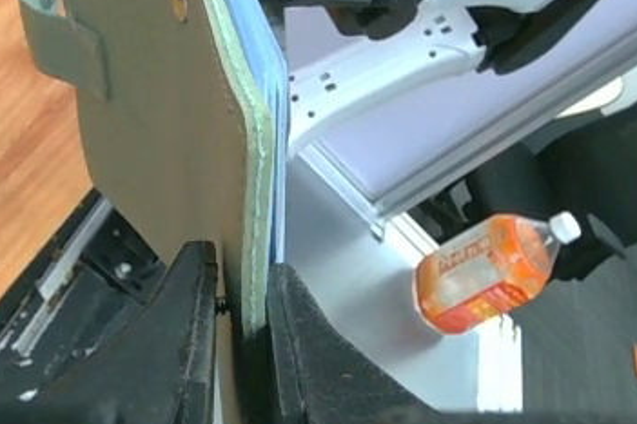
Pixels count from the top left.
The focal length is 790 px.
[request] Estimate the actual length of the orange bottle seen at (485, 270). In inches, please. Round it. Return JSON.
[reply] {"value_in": 8}
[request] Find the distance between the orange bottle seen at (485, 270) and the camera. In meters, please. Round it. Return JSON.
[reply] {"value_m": 0.89}
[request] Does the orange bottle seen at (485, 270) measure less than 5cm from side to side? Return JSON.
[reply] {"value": false}
